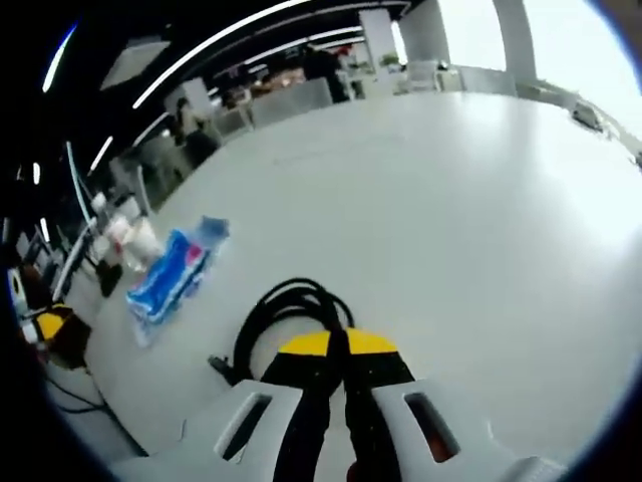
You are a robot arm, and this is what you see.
Given pixel (x=397, y=302) and the packet @ (x=173, y=273), the farther one from the lens is the packet @ (x=173, y=273).
Between pixel (x=335, y=161) and pixel (x=221, y=186), the one more in the foreground is pixel (x=335, y=161).
Along the camera's viewing axis, pixel (x=506, y=186) is 0.21 m out.
The distance separating pixel (x=207, y=106) and the packet @ (x=173, y=273) is roughly 3.83 m.
Between pixel (x=207, y=106) and pixel (x=505, y=264), the object deeper in the scene is pixel (x=207, y=106).
From the lens, pixel (x=392, y=292) is about 0.16 m away.
